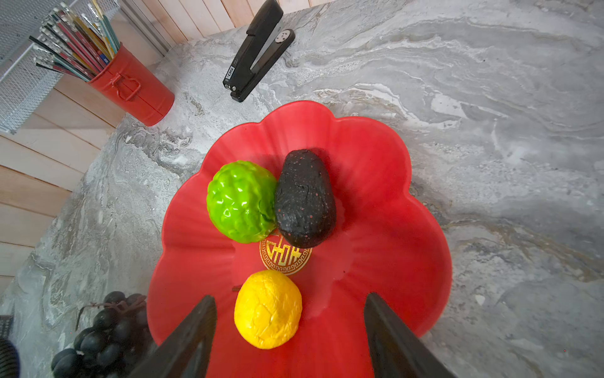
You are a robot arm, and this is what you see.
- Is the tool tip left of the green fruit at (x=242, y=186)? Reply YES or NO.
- NO
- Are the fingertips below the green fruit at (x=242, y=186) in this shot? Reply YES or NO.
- YES.
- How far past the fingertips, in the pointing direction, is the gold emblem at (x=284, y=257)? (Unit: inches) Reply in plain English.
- Moving straight along its axis, the tool tip reaches the level of the gold emblem at (x=284, y=257) after 3.8 inches.
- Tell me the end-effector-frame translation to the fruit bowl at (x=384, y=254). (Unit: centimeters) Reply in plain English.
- The TCP reaches the fruit bowl at (x=384, y=254) after a tool-frame translation of 7.6 centimeters right, 3.0 centimeters down and 6.0 centimeters forward.
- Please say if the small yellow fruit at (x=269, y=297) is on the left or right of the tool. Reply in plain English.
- The side of the gripper that the small yellow fruit at (x=269, y=297) is on is the left.
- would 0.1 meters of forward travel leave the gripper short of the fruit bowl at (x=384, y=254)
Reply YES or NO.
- NO
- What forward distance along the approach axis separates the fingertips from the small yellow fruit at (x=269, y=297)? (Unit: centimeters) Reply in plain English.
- The gripper's remaining advance to be level with the small yellow fruit at (x=269, y=297) is 4.1 centimeters.
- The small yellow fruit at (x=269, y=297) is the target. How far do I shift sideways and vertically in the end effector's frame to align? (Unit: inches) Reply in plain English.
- The alignment correction needed for the small yellow fruit at (x=269, y=297) in the tool frame is 0.5 inches left and 1.9 inches down.
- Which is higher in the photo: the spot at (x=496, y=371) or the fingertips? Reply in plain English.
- In the photo, the fingertips appear higher than the spot at (x=496, y=371).
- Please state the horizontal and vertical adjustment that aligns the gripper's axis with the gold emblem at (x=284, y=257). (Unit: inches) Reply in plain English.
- The sideways and vertical offset from the gripper's axis to the gold emblem at (x=284, y=257) is 0.1 inches left and 2.7 inches down.
